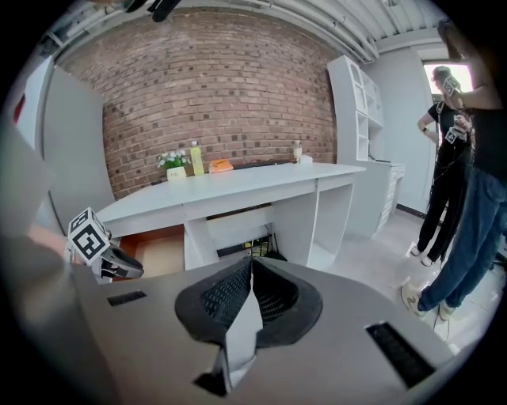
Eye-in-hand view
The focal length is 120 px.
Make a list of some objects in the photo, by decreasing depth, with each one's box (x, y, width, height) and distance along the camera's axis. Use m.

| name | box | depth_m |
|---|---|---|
| clear bottle | [293, 140, 10, 23] | 0.910 |
| yellow-green bottle | [190, 141, 14, 35] | 0.680 |
| white flower pot | [167, 167, 20, 14] | 0.671 |
| white desk | [97, 163, 267, 107] | 0.559 |

